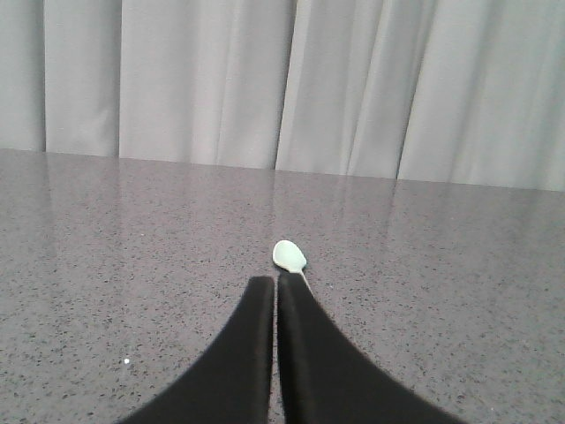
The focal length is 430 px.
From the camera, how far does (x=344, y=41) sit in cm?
73.9

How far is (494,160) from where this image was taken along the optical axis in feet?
2.706

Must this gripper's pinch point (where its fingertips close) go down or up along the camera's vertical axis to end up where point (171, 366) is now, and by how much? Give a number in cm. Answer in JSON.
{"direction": "down", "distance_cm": 8.2}

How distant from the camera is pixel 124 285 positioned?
37.0cm

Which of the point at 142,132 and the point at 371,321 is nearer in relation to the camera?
the point at 371,321

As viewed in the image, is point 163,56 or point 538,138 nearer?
point 163,56

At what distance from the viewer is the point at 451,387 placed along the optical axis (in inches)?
11.50

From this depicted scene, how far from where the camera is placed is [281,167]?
78.2cm

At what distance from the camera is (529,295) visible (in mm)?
427

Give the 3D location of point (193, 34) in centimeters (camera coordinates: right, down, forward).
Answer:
(-12.9, -26.1, 72.2)

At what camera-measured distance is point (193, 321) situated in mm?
333

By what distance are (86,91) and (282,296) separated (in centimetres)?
71.1

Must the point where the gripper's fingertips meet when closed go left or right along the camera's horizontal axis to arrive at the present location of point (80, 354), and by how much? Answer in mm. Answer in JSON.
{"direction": "left", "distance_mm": 125}

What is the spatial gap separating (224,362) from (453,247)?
19.66 inches

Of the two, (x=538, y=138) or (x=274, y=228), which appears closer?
(x=274, y=228)

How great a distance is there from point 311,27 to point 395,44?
14.5 centimetres

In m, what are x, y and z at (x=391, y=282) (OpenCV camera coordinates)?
(0.115, 0.086, 0.424)

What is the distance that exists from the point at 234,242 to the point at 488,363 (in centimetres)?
26.0

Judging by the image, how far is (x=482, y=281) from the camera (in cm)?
44.5

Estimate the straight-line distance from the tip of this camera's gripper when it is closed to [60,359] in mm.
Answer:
224

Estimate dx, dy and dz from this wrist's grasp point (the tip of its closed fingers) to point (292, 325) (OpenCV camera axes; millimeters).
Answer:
(4, -3, -30)

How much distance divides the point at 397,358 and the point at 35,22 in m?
0.704

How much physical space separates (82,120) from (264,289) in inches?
28.09

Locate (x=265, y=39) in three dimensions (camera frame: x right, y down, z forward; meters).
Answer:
(-0.012, -0.252, 0.718)

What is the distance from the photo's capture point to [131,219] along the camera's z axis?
0.505 m

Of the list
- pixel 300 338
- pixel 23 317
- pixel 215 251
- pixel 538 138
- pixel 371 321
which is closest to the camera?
pixel 300 338

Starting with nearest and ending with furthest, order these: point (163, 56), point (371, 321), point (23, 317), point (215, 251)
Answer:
point (23, 317), point (371, 321), point (215, 251), point (163, 56)
